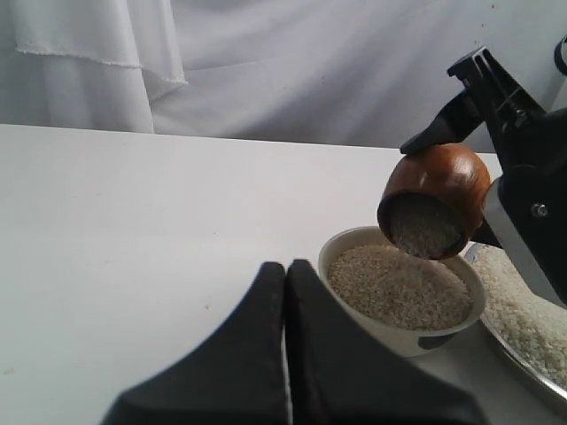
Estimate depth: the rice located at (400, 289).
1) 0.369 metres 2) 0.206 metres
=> 1) 0.369 metres
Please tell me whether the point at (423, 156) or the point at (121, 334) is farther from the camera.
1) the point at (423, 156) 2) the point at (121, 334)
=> 2) the point at (121, 334)
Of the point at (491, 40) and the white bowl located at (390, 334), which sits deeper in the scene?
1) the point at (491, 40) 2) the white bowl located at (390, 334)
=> 1) the point at (491, 40)
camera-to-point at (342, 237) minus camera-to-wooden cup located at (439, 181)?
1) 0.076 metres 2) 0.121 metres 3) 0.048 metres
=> 2) 0.121 metres
